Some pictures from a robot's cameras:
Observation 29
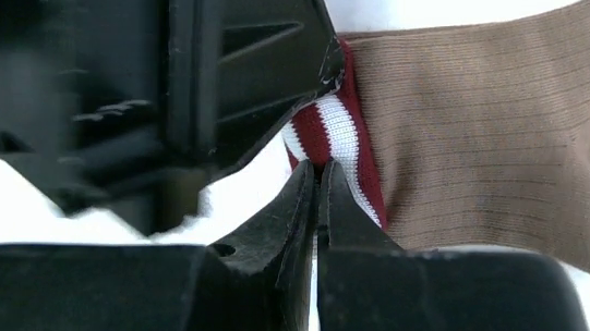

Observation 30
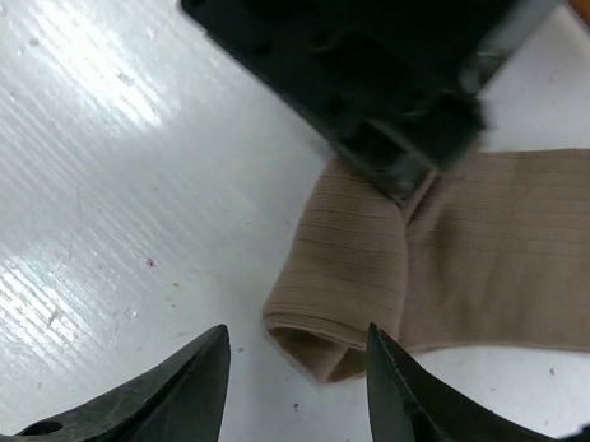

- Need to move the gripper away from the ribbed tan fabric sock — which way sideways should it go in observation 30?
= left
